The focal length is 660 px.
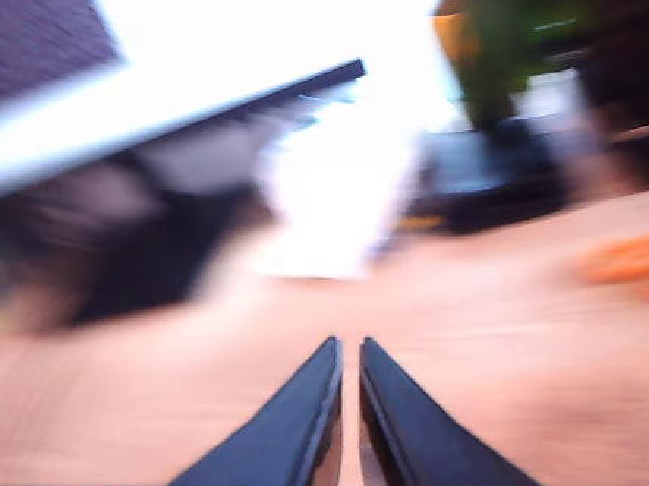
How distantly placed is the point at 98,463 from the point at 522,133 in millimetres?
340

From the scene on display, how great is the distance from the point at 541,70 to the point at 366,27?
122 mm

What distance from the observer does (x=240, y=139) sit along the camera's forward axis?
0.641 meters

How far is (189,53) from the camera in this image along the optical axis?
0.430 metres

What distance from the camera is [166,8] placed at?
16.43 inches

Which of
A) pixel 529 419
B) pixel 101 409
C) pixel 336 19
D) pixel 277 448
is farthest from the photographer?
pixel 101 409

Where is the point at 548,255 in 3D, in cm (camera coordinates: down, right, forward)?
(0.7, 12.6, 37.3)

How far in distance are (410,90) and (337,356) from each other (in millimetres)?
436

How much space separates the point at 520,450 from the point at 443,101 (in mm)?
320

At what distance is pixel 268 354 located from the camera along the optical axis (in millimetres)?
407

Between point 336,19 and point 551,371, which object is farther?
point 336,19

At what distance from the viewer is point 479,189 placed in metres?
0.414

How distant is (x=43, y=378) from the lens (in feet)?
1.642

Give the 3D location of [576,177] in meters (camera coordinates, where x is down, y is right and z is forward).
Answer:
(-0.042, 0.162, 0.425)

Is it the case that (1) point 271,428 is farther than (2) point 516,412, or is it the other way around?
(2) point 516,412

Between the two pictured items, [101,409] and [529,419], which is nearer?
[529,419]

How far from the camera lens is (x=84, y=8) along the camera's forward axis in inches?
16.96

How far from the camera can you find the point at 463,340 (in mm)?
344

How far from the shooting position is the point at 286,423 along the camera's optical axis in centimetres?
9.6

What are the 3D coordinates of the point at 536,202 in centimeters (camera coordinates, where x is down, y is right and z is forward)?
(-2.5, 13.0, 40.3)

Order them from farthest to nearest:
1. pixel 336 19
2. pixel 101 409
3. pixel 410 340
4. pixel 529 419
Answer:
1. pixel 101 409
2. pixel 336 19
3. pixel 410 340
4. pixel 529 419

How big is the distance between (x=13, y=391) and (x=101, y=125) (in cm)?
20.8

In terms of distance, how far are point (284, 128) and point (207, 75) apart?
163 mm
